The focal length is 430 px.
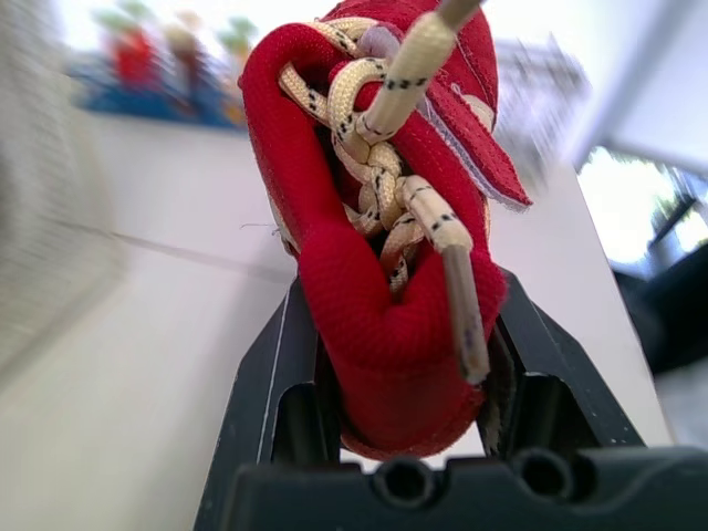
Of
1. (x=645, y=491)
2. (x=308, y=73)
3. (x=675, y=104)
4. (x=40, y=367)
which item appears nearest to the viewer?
(x=645, y=491)

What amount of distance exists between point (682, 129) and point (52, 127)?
37.38 inches

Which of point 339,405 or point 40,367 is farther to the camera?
point 40,367

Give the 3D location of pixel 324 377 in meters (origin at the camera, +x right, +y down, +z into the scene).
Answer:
(-0.004, 0.017, 0.067)

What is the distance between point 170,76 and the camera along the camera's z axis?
0.509 meters

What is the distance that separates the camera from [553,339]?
0.226 feet

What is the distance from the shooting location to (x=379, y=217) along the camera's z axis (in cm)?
6.8

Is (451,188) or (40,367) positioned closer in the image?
(451,188)

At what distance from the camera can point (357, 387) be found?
0.063 meters

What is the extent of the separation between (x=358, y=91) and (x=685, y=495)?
70 mm

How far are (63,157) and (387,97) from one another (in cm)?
28.4

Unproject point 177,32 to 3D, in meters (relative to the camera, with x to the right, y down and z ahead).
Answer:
(-0.203, -0.268, 0.496)

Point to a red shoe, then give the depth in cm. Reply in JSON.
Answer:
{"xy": [354, 277], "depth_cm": 6.1}

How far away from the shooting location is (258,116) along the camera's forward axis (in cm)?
7.5

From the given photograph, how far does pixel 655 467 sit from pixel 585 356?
17 millimetres

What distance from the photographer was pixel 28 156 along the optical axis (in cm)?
24.5

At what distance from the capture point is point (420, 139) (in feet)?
0.222

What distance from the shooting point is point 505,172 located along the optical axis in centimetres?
7.5
